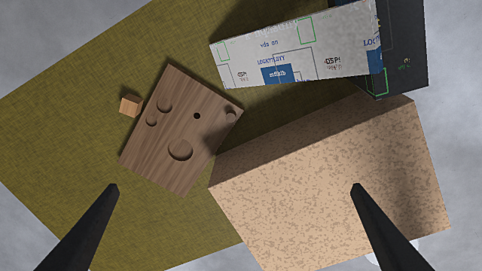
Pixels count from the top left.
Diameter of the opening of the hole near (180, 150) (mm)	39 mm
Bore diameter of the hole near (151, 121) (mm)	17 mm
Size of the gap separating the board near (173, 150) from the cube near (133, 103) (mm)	5 mm
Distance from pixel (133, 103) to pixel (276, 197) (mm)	231 mm
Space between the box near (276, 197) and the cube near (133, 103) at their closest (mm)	131 mm
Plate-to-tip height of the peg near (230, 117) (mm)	14 mm
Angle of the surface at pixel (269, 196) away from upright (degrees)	90 deg
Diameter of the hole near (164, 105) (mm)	23 mm
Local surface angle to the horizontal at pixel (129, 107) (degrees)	0 deg
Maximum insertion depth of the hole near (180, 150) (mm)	8 mm
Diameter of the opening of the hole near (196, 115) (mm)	10 mm
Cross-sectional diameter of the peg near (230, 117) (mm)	14 mm
